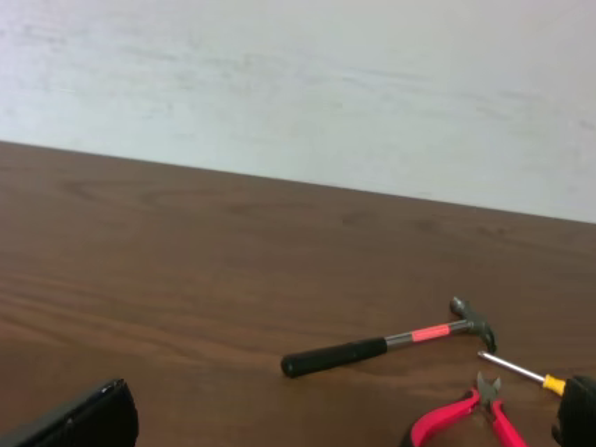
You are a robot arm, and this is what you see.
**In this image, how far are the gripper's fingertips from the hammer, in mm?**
235

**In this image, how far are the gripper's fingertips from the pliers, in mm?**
248

